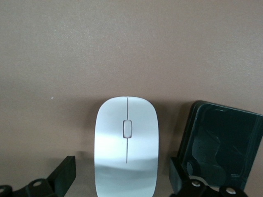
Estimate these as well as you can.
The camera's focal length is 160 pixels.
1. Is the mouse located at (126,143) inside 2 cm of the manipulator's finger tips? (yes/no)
No
